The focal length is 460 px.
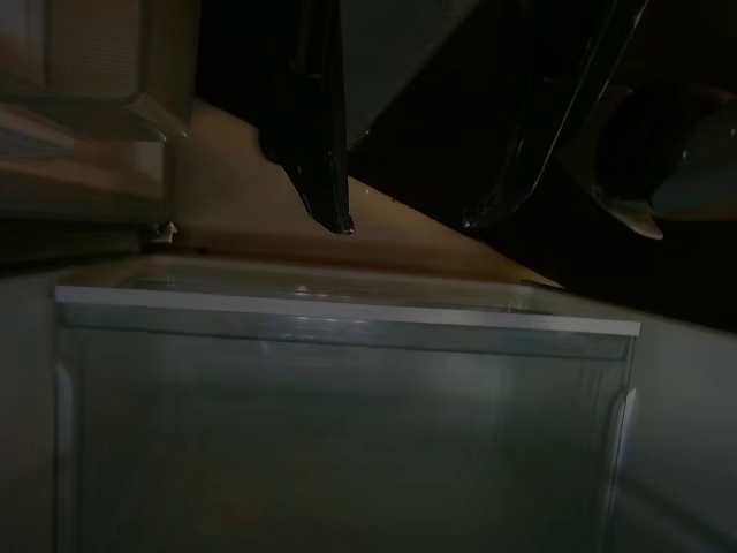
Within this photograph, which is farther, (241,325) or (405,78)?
(241,325)

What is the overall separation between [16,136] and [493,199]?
25.2cm

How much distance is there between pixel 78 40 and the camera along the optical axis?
0.247m

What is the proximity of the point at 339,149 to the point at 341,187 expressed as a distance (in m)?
0.011

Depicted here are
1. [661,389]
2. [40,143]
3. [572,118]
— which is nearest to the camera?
[572,118]

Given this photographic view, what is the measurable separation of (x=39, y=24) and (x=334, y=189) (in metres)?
0.262

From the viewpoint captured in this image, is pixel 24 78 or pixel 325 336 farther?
pixel 325 336

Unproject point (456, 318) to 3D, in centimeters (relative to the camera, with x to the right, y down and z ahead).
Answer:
(6.8, 2.6, 35.2)

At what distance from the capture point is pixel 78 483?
33.3cm

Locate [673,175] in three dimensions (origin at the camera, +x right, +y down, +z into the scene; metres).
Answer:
(0.205, -0.074, 0.304)

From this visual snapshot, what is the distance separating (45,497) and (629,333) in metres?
0.445

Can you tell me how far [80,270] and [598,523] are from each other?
1.525 ft

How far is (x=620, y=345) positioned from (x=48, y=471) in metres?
0.435

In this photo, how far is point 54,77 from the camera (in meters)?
0.250

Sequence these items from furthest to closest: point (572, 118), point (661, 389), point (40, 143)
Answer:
point (661, 389)
point (40, 143)
point (572, 118)

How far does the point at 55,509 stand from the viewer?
315 millimetres

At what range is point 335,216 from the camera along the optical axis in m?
0.101

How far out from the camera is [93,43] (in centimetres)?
24.8

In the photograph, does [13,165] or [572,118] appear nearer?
[572,118]

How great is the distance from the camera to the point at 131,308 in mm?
316

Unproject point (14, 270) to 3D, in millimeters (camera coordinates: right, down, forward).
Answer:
(-214, -9, 273)

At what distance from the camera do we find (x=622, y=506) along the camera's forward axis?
359 millimetres

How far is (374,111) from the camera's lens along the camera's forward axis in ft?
0.281
